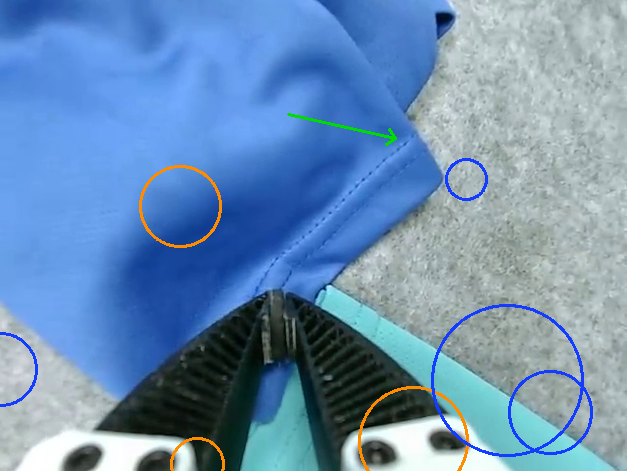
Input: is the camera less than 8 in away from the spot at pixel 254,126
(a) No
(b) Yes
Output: (b)
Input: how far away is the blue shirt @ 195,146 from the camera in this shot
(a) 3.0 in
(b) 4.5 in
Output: (b)
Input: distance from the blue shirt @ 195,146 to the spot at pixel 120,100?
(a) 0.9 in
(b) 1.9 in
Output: (a)
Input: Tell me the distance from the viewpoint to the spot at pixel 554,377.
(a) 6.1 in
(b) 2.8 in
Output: (a)
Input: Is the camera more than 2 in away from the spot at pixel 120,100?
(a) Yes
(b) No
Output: (a)
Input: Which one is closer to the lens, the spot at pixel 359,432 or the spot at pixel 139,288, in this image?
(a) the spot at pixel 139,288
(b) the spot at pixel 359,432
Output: (b)
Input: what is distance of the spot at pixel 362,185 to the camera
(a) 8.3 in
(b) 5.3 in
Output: (b)
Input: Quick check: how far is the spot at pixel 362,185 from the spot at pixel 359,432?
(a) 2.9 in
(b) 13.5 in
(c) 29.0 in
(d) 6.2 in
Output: (a)
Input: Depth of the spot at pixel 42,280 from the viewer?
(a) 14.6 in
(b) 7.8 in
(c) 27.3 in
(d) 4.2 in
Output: (d)
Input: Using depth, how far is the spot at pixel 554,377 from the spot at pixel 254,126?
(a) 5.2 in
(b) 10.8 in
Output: (a)
